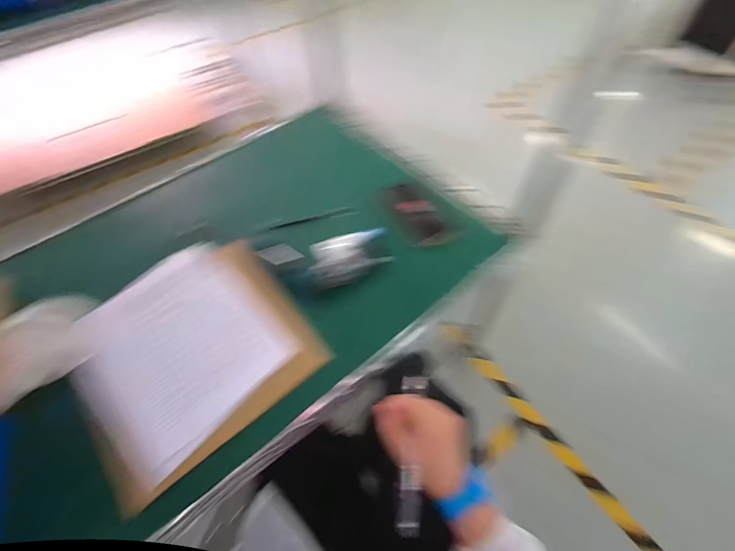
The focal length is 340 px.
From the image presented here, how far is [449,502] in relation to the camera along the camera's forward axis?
0.38 metres

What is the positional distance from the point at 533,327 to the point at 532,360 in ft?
0.44

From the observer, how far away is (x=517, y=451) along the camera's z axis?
108.4 centimetres

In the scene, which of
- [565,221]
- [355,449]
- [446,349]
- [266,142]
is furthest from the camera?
[565,221]

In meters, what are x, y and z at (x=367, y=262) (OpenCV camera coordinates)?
(0.000, -0.021, 0.556)

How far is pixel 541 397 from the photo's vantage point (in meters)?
1.37

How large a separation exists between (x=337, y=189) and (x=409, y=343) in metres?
1.00

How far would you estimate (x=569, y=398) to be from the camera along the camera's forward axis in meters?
1.32

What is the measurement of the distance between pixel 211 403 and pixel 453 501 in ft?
1.10

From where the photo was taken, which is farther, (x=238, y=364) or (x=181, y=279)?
(x=181, y=279)

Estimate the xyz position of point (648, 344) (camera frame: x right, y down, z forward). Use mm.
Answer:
(927, 226, 1121)

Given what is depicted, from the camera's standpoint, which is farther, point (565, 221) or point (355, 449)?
point (565, 221)

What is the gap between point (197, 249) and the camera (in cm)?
62.8

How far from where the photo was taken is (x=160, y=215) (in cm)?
87.0

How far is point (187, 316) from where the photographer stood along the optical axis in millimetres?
558

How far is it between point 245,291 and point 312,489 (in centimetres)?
37.5

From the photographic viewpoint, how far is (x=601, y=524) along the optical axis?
999 millimetres

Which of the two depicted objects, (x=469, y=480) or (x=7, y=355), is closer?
(x=469, y=480)

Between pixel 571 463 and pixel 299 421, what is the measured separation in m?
1.04

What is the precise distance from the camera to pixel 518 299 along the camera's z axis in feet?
4.75

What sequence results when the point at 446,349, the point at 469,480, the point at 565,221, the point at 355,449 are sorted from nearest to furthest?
the point at 469,480
the point at 355,449
the point at 446,349
the point at 565,221

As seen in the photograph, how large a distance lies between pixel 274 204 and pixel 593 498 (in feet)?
4.65

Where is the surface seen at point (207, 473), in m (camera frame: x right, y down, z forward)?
(-0.205, 0.254, 0.435)
